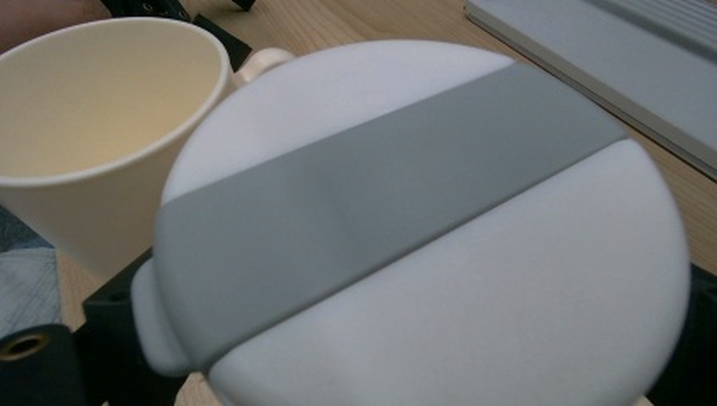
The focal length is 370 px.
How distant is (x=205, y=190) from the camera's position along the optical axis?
6.4 centimetres

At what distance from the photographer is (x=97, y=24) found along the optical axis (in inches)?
5.24

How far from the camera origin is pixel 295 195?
0.205 ft

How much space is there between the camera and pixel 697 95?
8.57 inches

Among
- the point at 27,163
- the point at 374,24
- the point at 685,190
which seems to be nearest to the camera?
the point at 27,163

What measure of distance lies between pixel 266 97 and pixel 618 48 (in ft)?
0.90

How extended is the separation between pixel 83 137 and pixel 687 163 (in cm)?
30.5

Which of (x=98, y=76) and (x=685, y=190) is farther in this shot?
(x=685, y=190)

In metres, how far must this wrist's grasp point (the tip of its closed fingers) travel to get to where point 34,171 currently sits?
0.13

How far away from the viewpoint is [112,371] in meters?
0.07

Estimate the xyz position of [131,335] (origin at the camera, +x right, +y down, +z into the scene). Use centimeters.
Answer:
(-4.1, 2.4, 6.6)

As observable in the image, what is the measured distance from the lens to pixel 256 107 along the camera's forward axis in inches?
2.93

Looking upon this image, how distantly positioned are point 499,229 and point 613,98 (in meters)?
0.23

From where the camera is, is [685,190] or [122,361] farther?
[685,190]

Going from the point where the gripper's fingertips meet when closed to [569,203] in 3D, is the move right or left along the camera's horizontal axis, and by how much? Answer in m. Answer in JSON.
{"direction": "right", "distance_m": 0.027}

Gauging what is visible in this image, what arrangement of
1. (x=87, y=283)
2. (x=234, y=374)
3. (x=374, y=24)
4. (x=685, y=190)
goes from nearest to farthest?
(x=234, y=374) → (x=87, y=283) → (x=685, y=190) → (x=374, y=24)

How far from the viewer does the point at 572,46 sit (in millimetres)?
252

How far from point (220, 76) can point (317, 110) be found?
2.36 inches

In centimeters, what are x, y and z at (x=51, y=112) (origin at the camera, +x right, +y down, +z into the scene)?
(-11.3, -3.4, 13.5)

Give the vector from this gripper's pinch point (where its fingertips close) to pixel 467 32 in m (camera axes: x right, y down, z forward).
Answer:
(0.080, -0.146, 0.181)

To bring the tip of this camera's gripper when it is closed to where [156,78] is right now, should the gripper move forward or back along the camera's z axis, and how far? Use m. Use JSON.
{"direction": "forward", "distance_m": 0.037}

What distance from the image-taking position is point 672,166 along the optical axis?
20.7 centimetres

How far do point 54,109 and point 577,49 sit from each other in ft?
0.97

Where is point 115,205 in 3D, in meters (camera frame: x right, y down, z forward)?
(-0.066, 0.000, 0.100)

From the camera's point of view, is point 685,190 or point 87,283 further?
point 685,190

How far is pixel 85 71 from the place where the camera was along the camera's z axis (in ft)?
0.46

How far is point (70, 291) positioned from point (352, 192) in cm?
17.4
